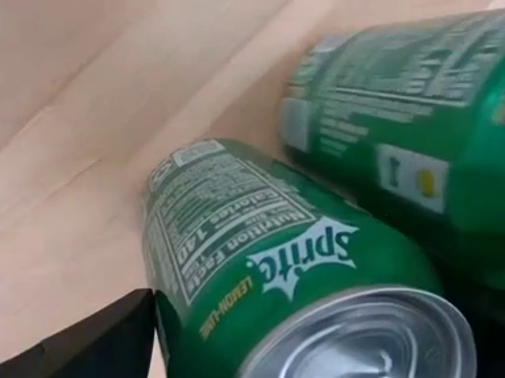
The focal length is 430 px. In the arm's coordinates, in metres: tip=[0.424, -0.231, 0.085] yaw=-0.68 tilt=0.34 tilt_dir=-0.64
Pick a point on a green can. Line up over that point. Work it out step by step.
Green can: at (290, 328)
Going straight down, the gripper lands at: (292, 310)
Error right in the image ≈ -0.013 m
Error up in the image ≈ 0.015 m (as if seen from straight overhead; perspective puts the point's pixel below the landing spot)
Image right, in the arm's axes = (cos(yaw), sin(yaw)) = (cos(-0.68), sin(-0.68)) = (0.778, -0.629)
Image up, in the arm's axes = (-sin(yaw), cos(yaw)) = (0.629, 0.778)
Move = error right × image right + error up × image up = -0.013 × (0.778, -0.629) + 0.015 × (0.629, 0.778) = (-0.001, 0.020) m
New position = tip + move = (0.424, -0.231) + (-0.001, 0.020) = (0.423, -0.211) m
Distance to move = √((-0.001)² + 0.020²) = 0.02002 m
Lined up before moving (within 0.02 m)? 0.02002 ≥ 0.02, so no
